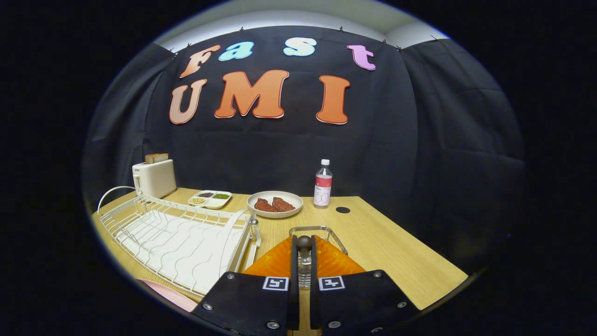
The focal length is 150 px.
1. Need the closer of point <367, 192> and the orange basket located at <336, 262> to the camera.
The orange basket located at <336, 262>, by the look of it.
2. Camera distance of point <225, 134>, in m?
Looks like 0.615 metres.
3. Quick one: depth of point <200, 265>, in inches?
6.7 inches.
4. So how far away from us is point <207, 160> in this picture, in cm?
Roughly 63.4 centimetres from the viewpoint.
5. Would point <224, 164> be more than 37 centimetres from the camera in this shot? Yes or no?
yes
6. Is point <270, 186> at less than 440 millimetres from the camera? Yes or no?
no
